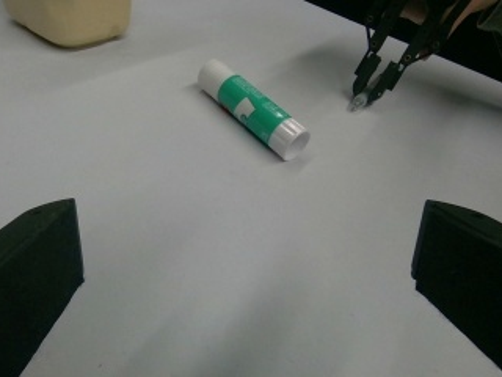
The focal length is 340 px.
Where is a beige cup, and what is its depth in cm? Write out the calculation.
Position in the image: (74, 22)
Opposite edges: (19, 23), (129, 23)
Span in the image = 129 − 19 = 110 px
Physical span ≈ 8.7 cm
Distance from the camera = focal length × physical span ÷ span in the image = 340 × 8.7 ÷ 110 = 26.9 cm
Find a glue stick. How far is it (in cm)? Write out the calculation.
Position in the image: (284, 135)
Opposite edges: (241, 121), (262, 96)
Span in the image = √((262 − 241)² + (121 − 96)²) = 33 px
Physical span ≈ 2.2 cm
Distance from the camera = focal length × physical span ÷ span in the image = 340 × 2.2 ÷ 33 = 22.7 cm
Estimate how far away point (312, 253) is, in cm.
18.3
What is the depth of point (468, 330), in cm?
7.1
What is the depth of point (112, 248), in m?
0.157
